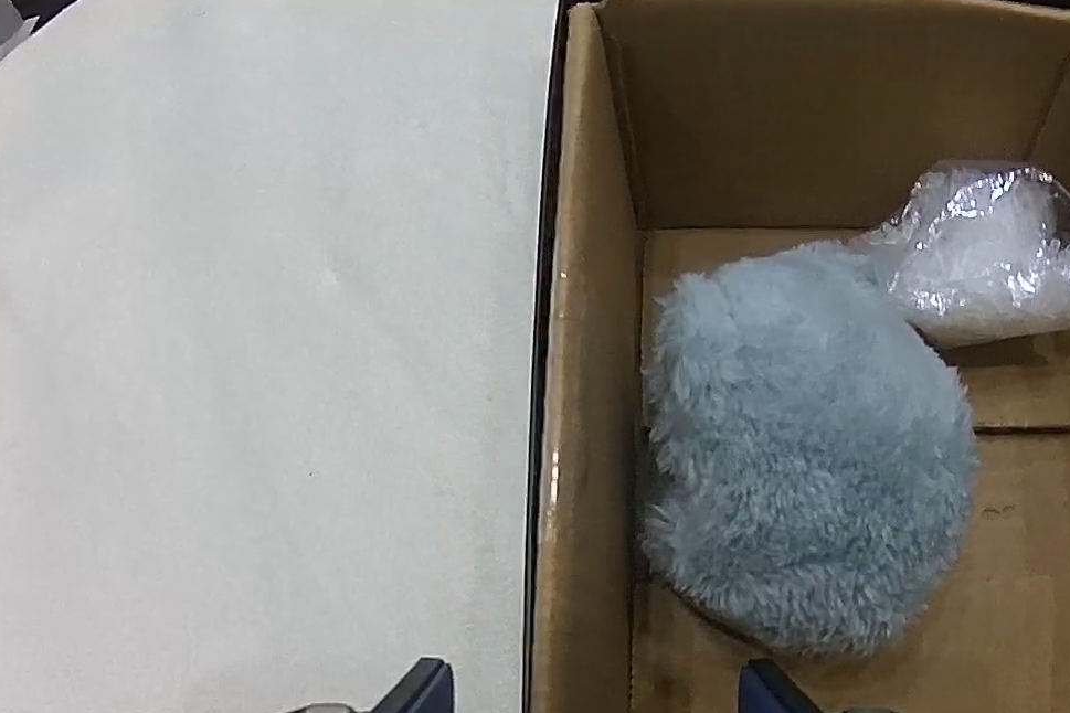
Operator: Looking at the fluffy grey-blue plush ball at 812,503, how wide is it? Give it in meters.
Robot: About 0.062 m, judging by the image.
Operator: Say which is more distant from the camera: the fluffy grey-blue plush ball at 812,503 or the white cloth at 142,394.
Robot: The white cloth, I'd say.
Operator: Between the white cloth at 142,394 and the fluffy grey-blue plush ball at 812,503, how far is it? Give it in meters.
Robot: It comes to 0.247 m.
